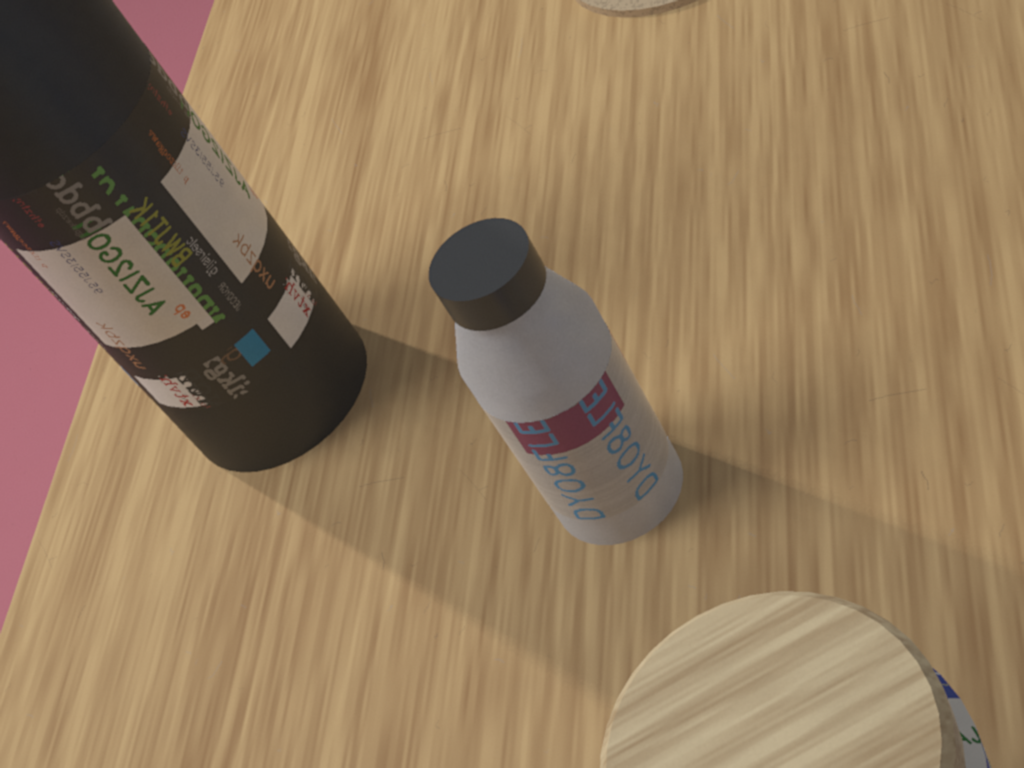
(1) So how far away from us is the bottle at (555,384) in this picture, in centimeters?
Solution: Maybe 42.0 cm.
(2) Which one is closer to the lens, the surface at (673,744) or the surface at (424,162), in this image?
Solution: The surface at (673,744) is the nearer one.
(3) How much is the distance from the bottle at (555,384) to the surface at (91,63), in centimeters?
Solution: Around 16.8 cm, point to point.
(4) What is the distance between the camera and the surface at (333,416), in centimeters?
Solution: I'd estimate 55.8 cm.
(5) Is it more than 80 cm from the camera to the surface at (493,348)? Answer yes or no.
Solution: No.
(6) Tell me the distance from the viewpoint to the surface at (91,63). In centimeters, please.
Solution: About 44.6 cm from the camera.
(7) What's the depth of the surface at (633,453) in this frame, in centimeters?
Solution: Estimated at 45.3 cm.
